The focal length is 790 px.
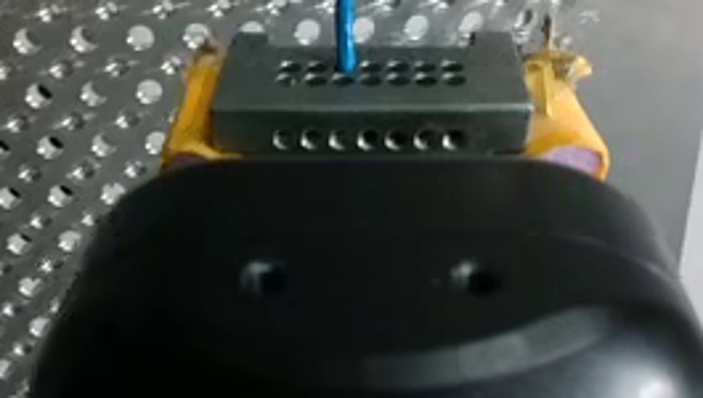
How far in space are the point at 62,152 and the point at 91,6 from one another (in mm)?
58

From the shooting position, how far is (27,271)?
32.6 centimetres

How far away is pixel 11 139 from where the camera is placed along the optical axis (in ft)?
0.989

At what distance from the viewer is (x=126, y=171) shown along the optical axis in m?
0.311

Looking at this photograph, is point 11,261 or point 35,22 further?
point 11,261

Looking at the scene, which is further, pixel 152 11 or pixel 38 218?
pixel 38 218

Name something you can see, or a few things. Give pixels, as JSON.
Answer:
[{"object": "black connector", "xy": [359, 99]}]

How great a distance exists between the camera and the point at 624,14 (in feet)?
0.976

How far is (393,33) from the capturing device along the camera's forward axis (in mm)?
294

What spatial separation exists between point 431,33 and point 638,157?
100 mm

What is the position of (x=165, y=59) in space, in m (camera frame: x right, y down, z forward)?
(-0.068, -0.051, 0.293)

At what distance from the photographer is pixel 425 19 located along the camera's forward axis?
0.293 m

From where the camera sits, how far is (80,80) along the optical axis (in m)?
0.294

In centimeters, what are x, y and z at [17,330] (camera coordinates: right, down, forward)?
(-14.3, 5.6, 33.7)

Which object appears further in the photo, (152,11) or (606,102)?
(606,102)

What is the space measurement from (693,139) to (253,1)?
0.181 meters

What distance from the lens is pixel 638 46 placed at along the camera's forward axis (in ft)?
0.994
